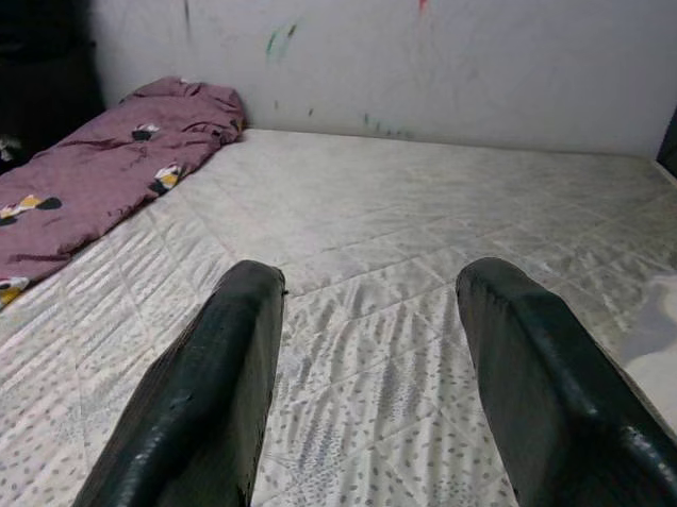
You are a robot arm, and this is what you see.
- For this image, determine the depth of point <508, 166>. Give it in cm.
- approx. 114.4 centimetres
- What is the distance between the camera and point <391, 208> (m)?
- approx. 0.964 metres
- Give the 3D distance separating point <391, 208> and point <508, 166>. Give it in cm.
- approx. 40.2 centimetres
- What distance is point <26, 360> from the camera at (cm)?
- approx. 61.8 centimetres
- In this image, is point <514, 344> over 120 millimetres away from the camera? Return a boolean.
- false
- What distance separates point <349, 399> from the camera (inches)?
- approx. 21.8 inches
